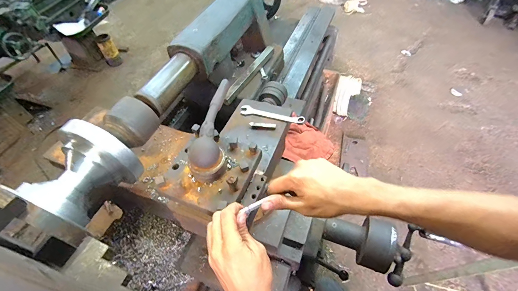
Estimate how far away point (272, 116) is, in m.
0.620
